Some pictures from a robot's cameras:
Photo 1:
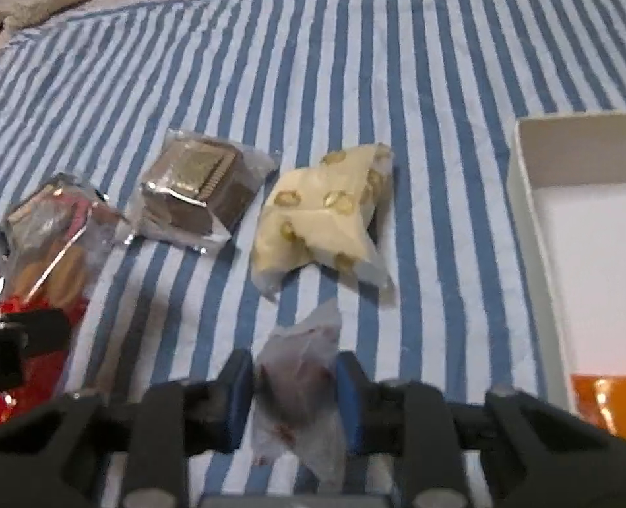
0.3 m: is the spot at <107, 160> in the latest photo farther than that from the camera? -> Yes
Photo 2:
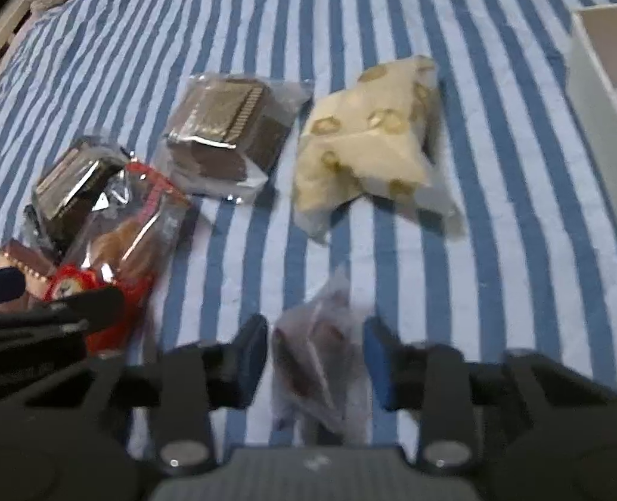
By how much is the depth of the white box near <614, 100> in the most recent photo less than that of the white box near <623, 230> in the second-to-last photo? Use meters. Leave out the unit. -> 0.108
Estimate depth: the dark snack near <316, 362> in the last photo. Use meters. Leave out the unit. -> 0.155
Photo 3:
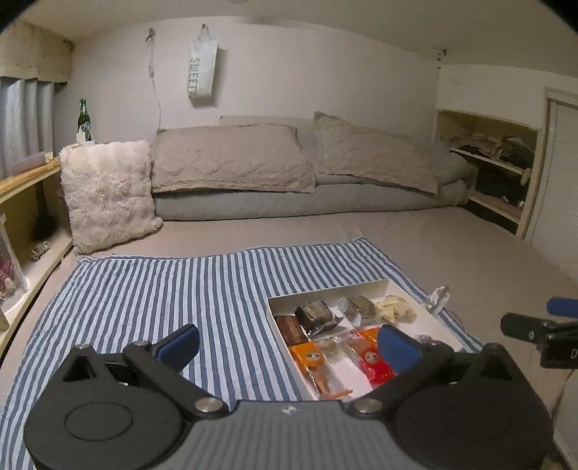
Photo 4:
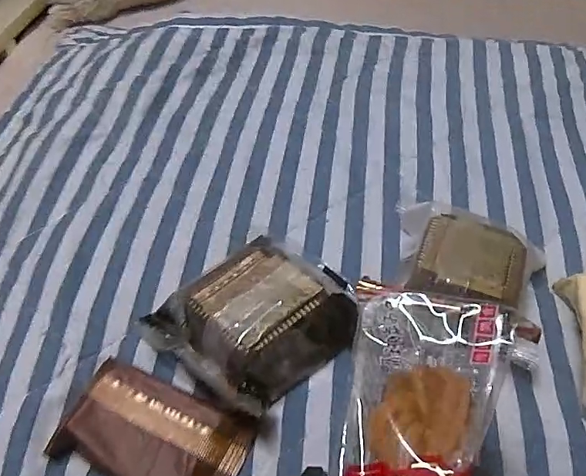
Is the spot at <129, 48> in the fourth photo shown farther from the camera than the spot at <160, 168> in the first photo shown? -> Yes
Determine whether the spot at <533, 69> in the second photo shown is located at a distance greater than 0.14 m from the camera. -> Yes
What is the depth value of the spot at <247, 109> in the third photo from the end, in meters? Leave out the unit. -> 0.235
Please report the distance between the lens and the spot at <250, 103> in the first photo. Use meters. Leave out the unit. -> 0.364
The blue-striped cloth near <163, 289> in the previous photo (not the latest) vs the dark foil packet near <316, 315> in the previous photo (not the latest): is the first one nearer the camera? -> No
